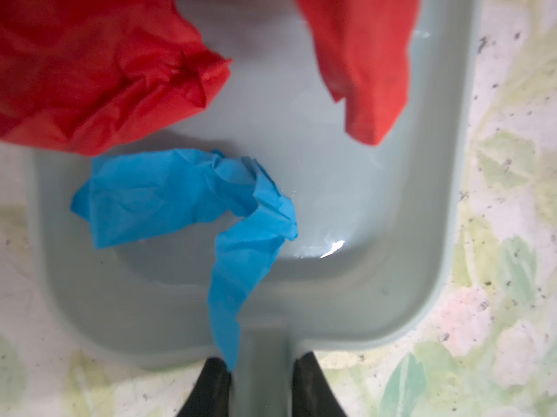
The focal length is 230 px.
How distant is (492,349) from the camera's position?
0.465 feet

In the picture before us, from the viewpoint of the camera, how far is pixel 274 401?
0.234 feet

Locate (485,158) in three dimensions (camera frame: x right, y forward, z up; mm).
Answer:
(91, 110, 21)

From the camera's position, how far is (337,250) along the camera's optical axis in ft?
0.334

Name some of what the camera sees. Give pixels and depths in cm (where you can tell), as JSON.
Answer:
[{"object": "blue scrap", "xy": [181, 194]}, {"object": "grey-blue dustpan", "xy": [351, 217], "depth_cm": 10.0}]

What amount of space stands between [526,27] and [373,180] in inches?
3.34

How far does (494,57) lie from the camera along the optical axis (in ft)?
0.328

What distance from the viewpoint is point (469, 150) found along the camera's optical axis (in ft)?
0.352

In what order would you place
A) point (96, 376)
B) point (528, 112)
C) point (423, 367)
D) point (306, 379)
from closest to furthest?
point (306, 379) → point (96, 376) → point (528, 112) → point (423, 367)

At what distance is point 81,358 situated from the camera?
8.7 cm

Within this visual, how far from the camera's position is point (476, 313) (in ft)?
0.434

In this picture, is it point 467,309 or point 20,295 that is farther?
point 467,309

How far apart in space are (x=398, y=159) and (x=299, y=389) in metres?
0.085

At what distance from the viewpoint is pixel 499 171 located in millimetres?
114

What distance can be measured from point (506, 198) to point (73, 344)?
195mm

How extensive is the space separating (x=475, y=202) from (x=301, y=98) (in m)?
0.094

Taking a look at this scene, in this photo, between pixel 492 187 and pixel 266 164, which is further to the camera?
pixel 492 187

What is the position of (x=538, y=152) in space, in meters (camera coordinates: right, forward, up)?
(0.119, 0.117, 0.025)
